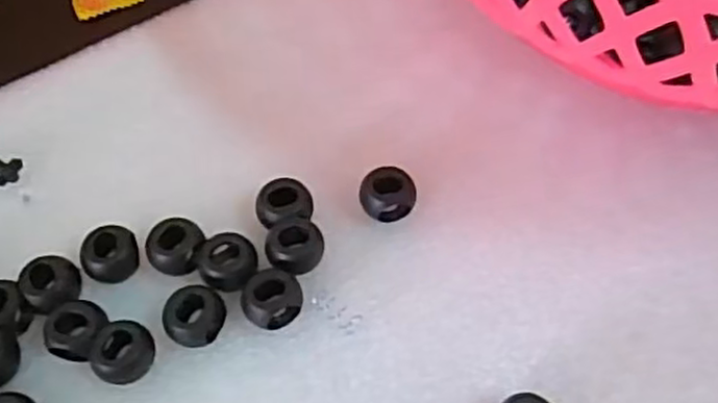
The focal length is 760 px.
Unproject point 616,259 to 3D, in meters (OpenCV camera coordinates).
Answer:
(0.080, 0.018, 0.237)

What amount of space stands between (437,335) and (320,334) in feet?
0.113

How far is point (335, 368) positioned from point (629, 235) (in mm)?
102

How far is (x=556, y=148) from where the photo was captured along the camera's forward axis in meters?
0.259

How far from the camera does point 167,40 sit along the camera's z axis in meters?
0.293

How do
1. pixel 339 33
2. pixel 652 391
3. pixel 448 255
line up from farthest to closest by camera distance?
pixel 339 33
pixel 448 255
pixel 652 391

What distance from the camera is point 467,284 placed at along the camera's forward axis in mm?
233

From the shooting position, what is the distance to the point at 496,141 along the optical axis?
263 mm

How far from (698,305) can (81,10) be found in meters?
0.255

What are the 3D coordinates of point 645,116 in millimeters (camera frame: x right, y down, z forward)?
(99, -30, 265)

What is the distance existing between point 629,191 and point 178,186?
0.150 meters

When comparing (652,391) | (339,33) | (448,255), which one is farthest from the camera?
(339,33)

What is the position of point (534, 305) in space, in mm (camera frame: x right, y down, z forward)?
(53, 31, 229)

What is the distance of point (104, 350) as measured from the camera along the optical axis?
0.214 meters

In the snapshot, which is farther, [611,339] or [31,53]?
[31,53]

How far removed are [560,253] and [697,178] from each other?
0.056 metres

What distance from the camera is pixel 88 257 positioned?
0.230 meters

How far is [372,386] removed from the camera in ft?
0.711

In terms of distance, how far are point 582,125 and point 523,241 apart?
0.051 meters

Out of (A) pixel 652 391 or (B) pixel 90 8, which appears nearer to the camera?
(A) pixel 652 391

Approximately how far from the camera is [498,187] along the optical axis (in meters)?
0.251

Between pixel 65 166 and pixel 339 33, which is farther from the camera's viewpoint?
pixel 339 33

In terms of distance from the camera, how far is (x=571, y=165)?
0.838 feet
